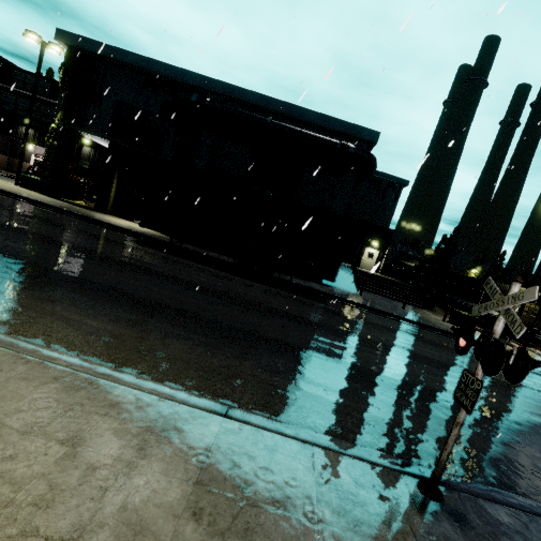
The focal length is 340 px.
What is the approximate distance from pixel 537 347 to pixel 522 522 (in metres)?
26.7

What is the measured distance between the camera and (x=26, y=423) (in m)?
3.50

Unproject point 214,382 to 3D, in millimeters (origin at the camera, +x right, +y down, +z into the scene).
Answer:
(-959, 1985, 5972)

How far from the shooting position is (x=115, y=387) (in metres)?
4.55

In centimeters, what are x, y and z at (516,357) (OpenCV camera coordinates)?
(274, 97, 360)

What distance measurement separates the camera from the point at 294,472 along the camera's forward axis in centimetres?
383

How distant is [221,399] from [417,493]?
308cm

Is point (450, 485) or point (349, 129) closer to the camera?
point (450, 485)

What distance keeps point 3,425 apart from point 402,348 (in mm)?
12259

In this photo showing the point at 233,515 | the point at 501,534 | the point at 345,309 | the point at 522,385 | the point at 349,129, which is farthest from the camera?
the point at 349,129

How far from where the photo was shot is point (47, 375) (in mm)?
4401

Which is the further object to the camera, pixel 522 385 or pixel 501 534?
pixel 522 385

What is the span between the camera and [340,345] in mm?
10694

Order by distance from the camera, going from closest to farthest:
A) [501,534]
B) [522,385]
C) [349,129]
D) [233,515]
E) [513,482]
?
1. [233,515]
2. [501,534]
3. [513,482]
4. [522,385]
5. [349,129]

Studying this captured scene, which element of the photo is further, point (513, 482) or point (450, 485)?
point (513, 482)

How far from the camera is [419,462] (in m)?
5.27

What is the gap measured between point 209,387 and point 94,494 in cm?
291

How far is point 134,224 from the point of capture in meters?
24.6

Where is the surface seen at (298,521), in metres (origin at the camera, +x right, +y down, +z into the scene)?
(0.27, 2.42, 3.17)

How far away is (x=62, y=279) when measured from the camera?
9164 millimetres

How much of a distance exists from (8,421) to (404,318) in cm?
1929

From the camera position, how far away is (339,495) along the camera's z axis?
12.0 ft

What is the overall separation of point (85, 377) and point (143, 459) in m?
1.68
